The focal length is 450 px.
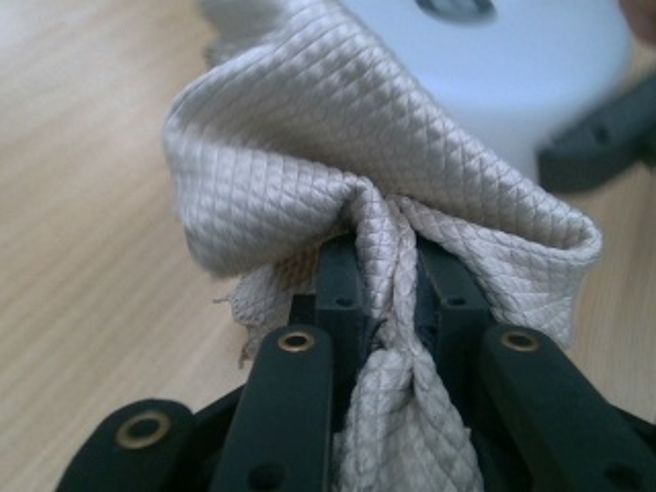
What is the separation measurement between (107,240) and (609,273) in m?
0.24

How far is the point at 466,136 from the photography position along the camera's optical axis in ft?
0.25

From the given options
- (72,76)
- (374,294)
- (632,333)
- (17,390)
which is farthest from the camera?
(72,76)

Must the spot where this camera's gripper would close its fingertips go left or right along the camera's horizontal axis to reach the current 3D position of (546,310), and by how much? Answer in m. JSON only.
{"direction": "right", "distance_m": 0.031}

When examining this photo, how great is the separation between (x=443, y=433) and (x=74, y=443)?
14.8cm

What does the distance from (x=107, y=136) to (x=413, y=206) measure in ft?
0.70

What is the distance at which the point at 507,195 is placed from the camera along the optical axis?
8.1cm

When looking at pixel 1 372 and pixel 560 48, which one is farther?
pixel 1 372

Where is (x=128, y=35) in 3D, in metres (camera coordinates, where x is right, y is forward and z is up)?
(-0.134, 0.299, 0.141)

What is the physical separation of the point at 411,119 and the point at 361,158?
0.039 ft

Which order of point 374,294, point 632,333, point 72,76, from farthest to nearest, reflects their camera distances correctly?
1. point 72,76
2. point 632,333
3. point 374,294

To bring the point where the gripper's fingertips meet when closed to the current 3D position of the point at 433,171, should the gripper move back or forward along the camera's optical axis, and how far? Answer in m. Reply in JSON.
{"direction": "back", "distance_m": 0.031}

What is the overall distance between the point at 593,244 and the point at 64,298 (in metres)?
0.20

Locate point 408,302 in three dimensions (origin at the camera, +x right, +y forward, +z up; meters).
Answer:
(0.015, 0.081, -0.010)

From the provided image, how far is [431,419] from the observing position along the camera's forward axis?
67 mm

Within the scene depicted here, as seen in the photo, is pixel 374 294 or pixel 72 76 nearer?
pixel 374 294

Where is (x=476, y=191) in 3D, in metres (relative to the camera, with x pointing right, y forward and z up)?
(0.028, 0.082, 0.010)

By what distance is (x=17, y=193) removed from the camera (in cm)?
22.0

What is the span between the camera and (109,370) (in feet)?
0.57

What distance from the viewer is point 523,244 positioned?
0.08m

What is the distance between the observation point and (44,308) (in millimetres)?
187

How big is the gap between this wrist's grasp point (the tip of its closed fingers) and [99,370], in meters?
0.12

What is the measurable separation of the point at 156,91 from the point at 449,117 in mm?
238

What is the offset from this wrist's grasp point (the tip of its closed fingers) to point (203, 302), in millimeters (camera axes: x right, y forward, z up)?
(-65, 78, -17)

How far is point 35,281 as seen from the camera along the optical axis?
0.19m

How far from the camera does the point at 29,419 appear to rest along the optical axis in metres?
0.16

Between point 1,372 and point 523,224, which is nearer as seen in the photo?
point 523,224
